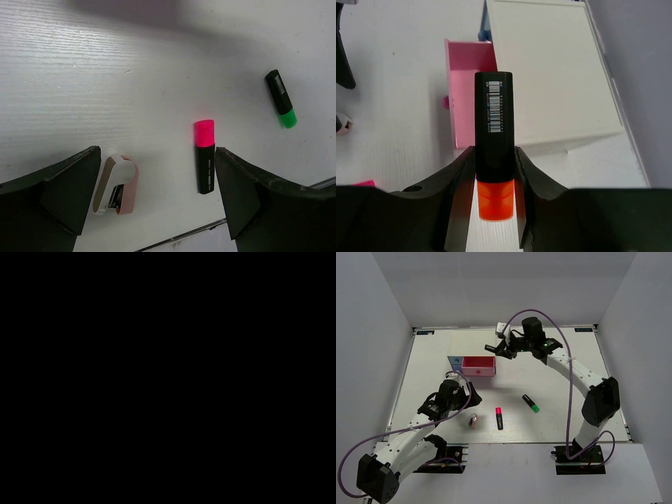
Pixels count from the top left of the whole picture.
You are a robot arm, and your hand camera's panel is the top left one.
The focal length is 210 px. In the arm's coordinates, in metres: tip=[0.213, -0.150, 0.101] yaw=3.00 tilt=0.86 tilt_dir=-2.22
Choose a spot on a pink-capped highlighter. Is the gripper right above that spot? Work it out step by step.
Pink-capped highlighter: at (204, 162)
Going straight down, the gripper lands at: (118, 131)
Error right in the picture ≈ 0.112 m
Error up in the picture ≈ -0.051 m
Picture right, in the arm's axes = (cos(yaw), sin(yaw)) = (cos(3.00), sin(3.00)) = (-0.990, 0.141)
Picture up, in the arm's axes = (-sin(yaw), cos(yaw)) = (-0.141, -0.990)
Move = error right · picture right + error up · picture up = 0.112 · (-0.990, 0.141) + (-0.051) · (-0.141, -0.990) = (-0.104, 0.066) m
New position = tip + move = (0.213, -0.150) + (-0.104, 0.066) = (0.109, -0.084) m
Length of the move = √((-0.104)² + 0.066²) = 0.123 m
Lined up (within 0.02 m)? 0.123 ≥ 0.02, so no
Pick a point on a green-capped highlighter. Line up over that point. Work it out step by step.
Green-capped highlighter: at (281, 98)
Going straight down, the gripper lands at: (118, 131)
Error right in the picture ≈ 0.260 m
Error up in the picture ≈ 0.034 m
Picture right, in the arm's axes = (cos(yaw), sin(yaw)) = (cos(3.00), sin(3.00)) = (-0.990, 0.141)
Picture up, in the arm's axes = (-sin(yaw), cos(yaw)) = (-0.141, -0.990)
Move = error right · picture right + error up · picture up = 0.260 · (-0.990, 0.141) + 0.034 · (-0.141, -0.990) = (-0.262, 0.003) m
New position = tip + move = (0.213, -0.150) + (-0.262, 0.003) = (-0.049, -0.147) m
Length of the move = √((-0.262)² + 0.003²) = 0.262 m
Already lined up (within 0.02 m)? 0.262 ≥ 0.02, so no
